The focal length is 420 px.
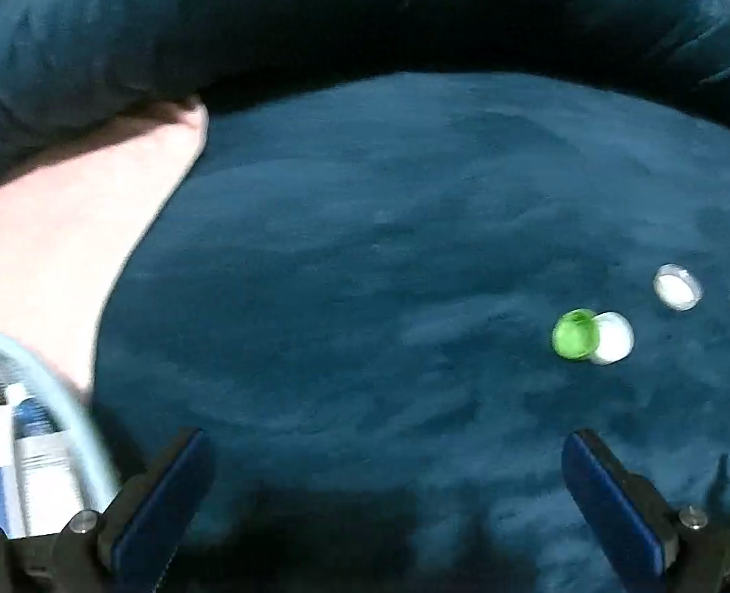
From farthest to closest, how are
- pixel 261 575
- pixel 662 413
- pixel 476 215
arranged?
pixel 476 215 → pixel 662 413 → pixel 261 575

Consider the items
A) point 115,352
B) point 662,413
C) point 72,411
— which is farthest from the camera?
point 115,352

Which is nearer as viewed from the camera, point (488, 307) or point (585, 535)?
point (585, 535)

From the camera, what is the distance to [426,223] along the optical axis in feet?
1.012

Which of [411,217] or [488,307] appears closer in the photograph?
[488,307]

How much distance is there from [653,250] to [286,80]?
410 mm

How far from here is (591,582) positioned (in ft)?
0.531

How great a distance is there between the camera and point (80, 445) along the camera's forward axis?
14.2cm

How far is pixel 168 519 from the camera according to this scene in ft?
0.259

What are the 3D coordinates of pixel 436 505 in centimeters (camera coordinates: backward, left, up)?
(-19.3, -3.5, -10.7)

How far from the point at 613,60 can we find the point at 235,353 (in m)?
0.544

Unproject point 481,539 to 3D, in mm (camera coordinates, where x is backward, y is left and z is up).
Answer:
(-182, -58, -124)

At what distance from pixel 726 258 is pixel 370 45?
0.428 m

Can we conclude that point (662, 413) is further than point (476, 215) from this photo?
No

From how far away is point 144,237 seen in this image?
11.83 inches

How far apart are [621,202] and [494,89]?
0.668ft

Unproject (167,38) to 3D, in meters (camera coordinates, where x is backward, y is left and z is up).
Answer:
(-0.304, 0.188, 0.241)

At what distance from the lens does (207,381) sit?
0.756 ft

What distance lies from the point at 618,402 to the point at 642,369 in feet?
0.117

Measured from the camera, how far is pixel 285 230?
1.000ft

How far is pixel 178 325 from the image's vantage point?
251mm

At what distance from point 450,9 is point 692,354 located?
0.394 meters

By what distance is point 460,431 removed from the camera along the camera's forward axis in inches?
8.38
